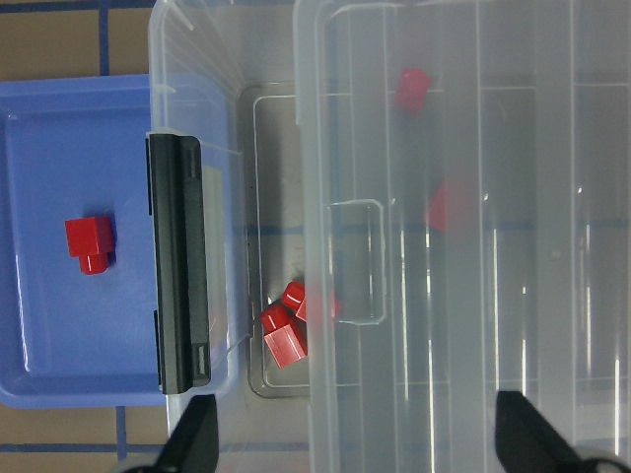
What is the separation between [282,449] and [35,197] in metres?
0.370

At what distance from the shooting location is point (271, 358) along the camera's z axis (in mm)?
477

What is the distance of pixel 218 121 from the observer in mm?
403

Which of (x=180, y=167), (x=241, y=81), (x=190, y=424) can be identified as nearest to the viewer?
(x=190, y=424)

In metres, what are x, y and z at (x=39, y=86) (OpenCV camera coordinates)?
(-0.271, -0.148, 0.444)

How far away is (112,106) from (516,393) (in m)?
0.455

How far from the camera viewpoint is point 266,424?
48.3cm

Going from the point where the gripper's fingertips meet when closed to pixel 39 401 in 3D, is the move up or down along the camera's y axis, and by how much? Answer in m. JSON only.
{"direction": "down", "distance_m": 0.109}

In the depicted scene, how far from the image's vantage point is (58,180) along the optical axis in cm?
47.2

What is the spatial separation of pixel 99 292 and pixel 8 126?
7.63 inches

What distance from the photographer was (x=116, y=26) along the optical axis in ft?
1.516

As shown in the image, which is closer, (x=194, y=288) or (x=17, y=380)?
(x=194, y=288)

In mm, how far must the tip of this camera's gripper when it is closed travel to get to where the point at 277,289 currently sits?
317

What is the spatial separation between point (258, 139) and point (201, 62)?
121 millimetres

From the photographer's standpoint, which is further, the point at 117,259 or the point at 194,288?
the point at 117,259

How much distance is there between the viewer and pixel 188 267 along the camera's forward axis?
0.307 m

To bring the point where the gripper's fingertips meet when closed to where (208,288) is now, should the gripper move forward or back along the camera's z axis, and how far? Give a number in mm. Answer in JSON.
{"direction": "forward", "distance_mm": 155}

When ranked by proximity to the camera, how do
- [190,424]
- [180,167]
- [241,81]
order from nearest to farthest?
[190,424] → [180,167] → [241,81]

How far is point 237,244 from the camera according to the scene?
45.0cm

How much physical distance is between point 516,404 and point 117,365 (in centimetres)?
45.1

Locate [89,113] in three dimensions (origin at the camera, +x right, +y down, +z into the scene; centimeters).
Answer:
(-23.3, -12.7, 46.6)

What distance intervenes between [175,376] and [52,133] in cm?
31.5

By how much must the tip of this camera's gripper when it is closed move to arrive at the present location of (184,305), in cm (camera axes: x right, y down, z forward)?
(-10.2, -1.2, 14.6)

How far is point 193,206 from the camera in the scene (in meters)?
0.306

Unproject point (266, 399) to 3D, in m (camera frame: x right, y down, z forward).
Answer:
(-0.054, 0.170, 0.481)

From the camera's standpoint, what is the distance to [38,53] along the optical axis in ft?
1.526

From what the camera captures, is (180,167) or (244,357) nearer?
(180,167)
